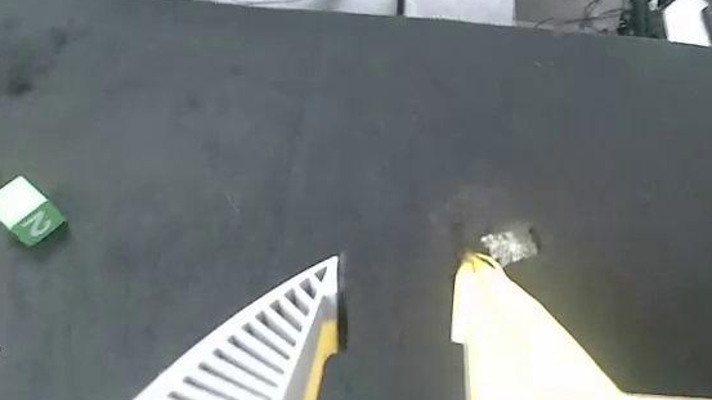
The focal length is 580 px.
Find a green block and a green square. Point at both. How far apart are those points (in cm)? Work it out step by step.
Green block: pixel (18, 205), depth ≈ 39.3 cm
Green square: pixel (41, 221), depth ≈ 40.0 cm
Offset in the image plane ≈ 1.6 cm
Depth offset = 40.0 − 39.3 = 0.7 cm
Distance = √(offset in the image plane² + depth offset²) = √(1.6² + 0.7²) = 1.7 cm
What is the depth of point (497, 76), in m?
0.479
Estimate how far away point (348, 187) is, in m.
0.425
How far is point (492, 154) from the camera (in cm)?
43.9
